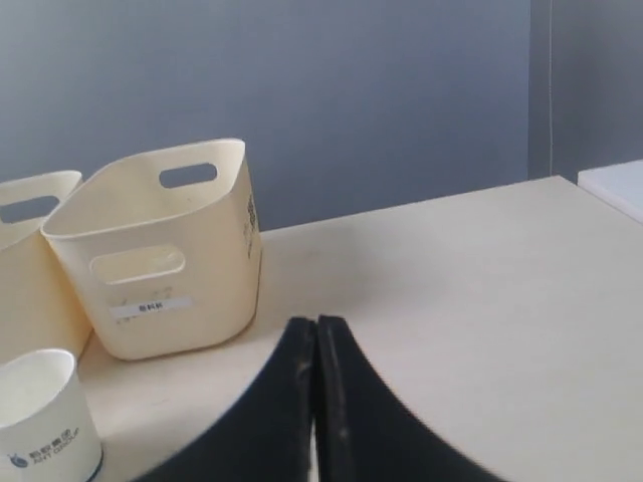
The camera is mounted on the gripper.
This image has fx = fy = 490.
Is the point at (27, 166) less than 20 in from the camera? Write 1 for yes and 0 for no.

0

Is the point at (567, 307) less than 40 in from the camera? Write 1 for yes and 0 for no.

1

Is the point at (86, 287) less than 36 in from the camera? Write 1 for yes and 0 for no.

1

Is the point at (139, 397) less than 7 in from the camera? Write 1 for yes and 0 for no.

0

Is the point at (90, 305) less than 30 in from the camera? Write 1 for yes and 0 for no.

1

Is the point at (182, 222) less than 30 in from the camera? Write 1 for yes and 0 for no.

1

